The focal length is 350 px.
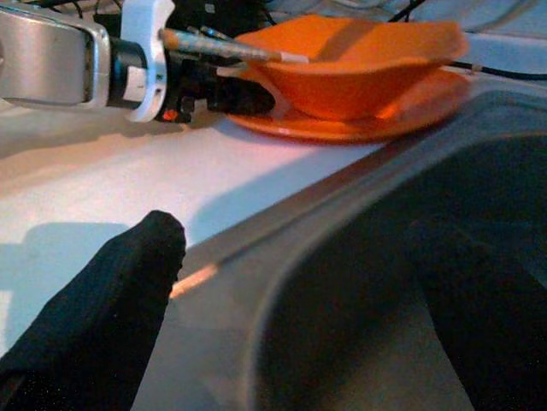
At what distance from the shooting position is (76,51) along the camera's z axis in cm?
20.4

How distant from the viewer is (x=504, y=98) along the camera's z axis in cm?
31.6

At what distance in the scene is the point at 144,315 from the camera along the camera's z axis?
7.4cm

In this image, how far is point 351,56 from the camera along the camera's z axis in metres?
0.35

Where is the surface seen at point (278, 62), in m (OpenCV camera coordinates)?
(0.003, -0.097, 0.242)

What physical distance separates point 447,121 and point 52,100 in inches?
11.52

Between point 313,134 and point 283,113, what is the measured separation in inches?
2.12

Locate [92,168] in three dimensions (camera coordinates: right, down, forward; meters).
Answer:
(-0.136, -0.025, 0.258)

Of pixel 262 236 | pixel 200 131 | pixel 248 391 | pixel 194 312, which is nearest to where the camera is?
pixel 248 391

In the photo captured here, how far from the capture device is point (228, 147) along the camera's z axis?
273mm

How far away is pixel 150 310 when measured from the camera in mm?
76

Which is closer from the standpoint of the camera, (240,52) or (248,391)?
(248,391)

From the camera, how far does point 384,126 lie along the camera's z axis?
0.27m

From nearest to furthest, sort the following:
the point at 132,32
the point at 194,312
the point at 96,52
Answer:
1. the point at 194,312
2. the point at 96,52
3. the point at 132,32

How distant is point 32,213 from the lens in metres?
0.21

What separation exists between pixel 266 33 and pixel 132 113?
0.563 ft

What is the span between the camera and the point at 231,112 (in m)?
0.28

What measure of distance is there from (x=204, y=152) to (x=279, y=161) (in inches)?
2.42

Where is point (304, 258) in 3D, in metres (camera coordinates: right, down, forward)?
(0.016, 0.030, 0.181)

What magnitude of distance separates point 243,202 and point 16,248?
12.7cm

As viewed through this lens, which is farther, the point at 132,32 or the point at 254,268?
the point at 132,32

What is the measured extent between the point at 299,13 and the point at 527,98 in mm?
376

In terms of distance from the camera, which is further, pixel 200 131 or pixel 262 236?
pixel 200 131
